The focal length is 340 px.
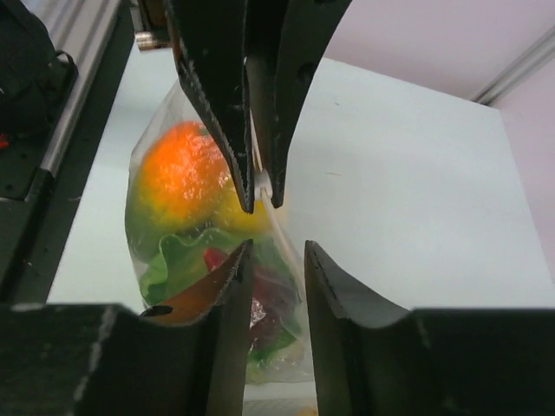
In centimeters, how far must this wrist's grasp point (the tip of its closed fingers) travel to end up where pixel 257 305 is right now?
5.0

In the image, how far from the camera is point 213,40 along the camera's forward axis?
10.5cm

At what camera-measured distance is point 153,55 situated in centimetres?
49.7

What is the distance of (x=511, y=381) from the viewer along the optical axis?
0.030 meters

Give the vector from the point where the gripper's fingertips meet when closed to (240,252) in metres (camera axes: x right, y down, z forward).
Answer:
(-0.013, 0.000, -0.021)

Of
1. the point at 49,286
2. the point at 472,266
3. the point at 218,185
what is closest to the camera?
the point at 218,185

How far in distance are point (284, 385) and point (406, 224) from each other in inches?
12.56

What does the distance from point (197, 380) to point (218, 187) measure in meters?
0.151

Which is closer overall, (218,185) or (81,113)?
(218,185)

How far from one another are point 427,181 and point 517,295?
220 mm

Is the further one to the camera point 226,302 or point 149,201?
point 149,201

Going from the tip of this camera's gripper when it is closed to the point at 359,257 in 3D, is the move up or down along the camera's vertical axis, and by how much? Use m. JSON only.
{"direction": "down", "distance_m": 0.050}

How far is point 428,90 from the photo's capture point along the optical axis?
659 mm

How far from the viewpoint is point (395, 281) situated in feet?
1.498

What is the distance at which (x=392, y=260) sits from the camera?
1.540 ft

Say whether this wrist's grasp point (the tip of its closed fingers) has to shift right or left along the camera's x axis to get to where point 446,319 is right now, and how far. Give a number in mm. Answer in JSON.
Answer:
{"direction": "right", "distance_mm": 18}

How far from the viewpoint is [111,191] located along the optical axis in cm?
39.6

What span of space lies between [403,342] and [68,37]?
57.9 cm

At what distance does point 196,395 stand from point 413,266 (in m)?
0.464

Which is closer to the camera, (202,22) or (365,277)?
(202,22)

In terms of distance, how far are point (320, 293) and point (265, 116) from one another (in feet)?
0.283

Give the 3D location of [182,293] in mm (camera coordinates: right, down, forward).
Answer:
(-25, 23, 89)

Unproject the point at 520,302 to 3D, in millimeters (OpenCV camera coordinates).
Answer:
(366, 145, 506)

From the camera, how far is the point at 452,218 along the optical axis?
53.4 cm

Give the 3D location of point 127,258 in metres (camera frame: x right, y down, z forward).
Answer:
(-0.166, 0.056, 0.370)

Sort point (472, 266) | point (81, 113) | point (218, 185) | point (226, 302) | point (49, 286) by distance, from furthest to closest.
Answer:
1. point (472, 266)
2. point (81, 113)
3. point (49, 286)
4. point (218, 185)
5. point (226, 302)

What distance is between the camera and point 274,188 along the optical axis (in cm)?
17.3
